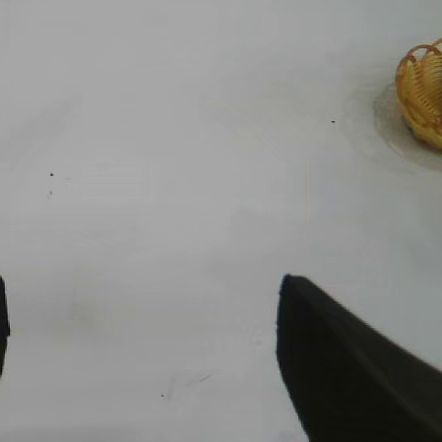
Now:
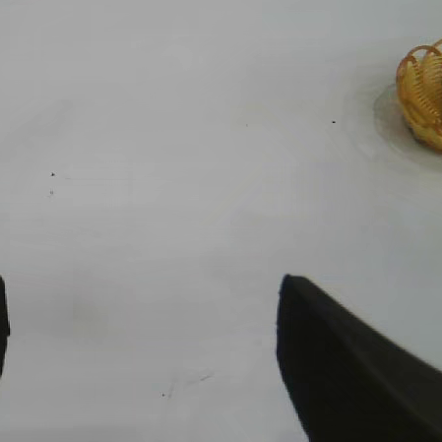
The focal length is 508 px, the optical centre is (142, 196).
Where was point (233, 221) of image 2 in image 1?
[232, 222]
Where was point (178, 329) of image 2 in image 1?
[177, 329]
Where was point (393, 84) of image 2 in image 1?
[392, 83]
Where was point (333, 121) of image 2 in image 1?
[332, 121]
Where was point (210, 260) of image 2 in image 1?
[209, 260]
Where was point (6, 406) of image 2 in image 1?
[5, 407]
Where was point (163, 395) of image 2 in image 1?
[163, 395]
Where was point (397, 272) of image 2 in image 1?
[396, 272]
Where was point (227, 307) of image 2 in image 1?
[227, 307]
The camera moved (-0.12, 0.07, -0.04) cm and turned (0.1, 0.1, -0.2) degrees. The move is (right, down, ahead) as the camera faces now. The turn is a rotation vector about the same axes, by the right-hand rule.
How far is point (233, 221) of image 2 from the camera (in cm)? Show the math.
Same point in image 1: (232, 222)
Lens distortion: small
With the camera's turn undone = (232, 222) rotated by (-0.1, -0.1, 0.2) degrees = (231, 223)
Shift in x = 231 - 233 = -2 px, too small to triangulate
Depth ≈ 40.5 cm
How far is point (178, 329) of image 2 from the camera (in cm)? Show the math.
Same point in image 1: (177, 329)
Lens distortion: small
With the camera's turn undone = (177, 329) rotated by (-0.1, -0.1, 0.2) degrees = (176, 330)
Shift in x = 176 - 178 = -2 px, too small to triangulate
Depth ≈ 35.6 cm
